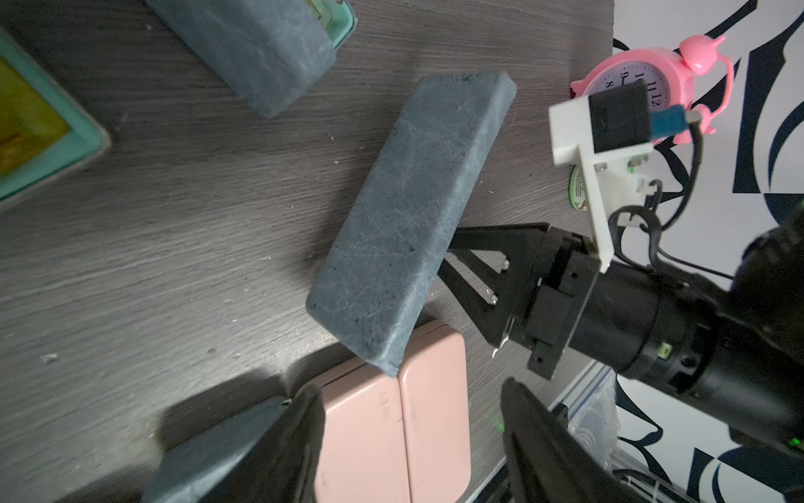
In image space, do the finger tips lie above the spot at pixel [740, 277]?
No.
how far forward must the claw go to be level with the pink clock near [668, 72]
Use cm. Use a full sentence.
Along where the gripper points, the separation between its tips and the pink clock near [668, 72] is 25.4 centimeters.
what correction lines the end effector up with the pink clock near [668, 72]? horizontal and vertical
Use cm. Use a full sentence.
Centering the claw on the pink clock near [668, 72] means moving it 25.7 centimeters right and 10.5 centimeters up.
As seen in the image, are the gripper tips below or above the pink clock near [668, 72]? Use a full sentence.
The gripper tips appear below the pink clock near [668, 72] in the image.
